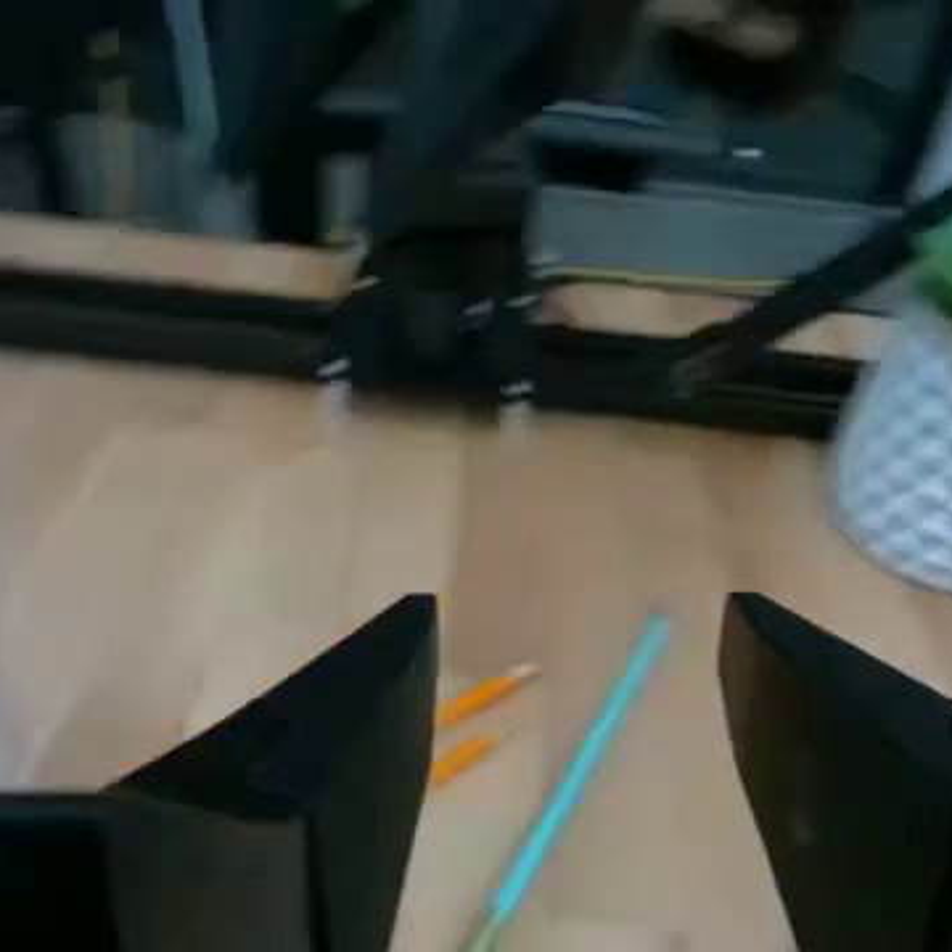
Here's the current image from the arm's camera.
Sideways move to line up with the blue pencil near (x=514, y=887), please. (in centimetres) left: 0.8
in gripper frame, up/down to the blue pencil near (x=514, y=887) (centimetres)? down: 17.4
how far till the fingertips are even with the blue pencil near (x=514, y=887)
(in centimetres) 13.1
